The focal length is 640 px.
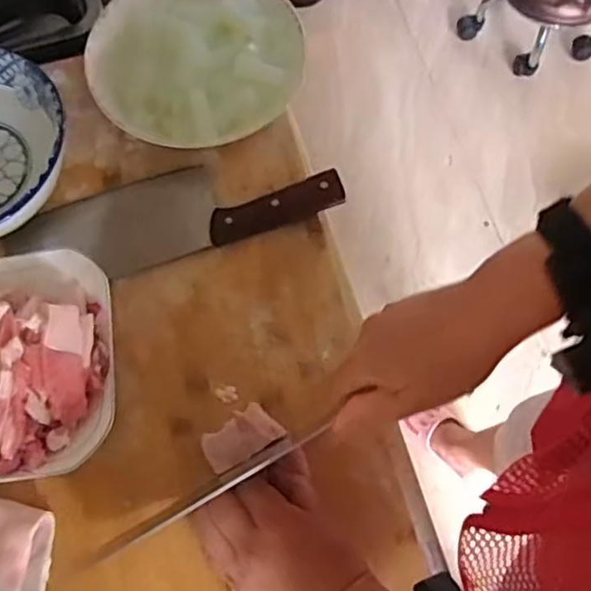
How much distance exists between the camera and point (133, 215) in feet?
1.857

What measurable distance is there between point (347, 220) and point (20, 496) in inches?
41.80

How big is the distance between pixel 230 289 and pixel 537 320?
0.267 m

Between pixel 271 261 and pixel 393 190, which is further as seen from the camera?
pixel 393 190

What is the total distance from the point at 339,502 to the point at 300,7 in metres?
1.496

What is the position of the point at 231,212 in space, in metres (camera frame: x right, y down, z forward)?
(-0.055, -0.070, 0.552)

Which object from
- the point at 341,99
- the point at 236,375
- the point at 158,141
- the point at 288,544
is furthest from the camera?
the point at 341,99

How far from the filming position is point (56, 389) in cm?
46.7

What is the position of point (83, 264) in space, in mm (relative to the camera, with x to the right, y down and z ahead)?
(-173, -24, 520)

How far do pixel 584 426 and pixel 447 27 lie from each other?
147.2 cm

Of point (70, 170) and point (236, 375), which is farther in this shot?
point (70, 170)

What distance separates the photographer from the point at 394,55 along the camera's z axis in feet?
5.444

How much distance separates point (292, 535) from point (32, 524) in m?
0.201

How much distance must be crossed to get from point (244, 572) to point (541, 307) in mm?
254

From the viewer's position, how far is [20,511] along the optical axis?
1.546 ft

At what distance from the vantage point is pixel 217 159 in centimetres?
58.7

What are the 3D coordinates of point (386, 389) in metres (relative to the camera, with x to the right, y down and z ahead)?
(0.055, 0.058, 0.388)

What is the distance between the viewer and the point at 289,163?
598 mm

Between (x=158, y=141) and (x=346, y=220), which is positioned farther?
(x=346, y=220)

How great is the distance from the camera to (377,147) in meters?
1.556

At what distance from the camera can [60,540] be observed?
468mm

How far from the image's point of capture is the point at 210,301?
54.3 centimetres

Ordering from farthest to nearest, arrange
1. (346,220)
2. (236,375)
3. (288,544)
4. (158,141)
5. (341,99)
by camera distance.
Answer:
1. (341,99)
2. (346,220)
3. (158,141)
4. (236,375)
5. (288,544)
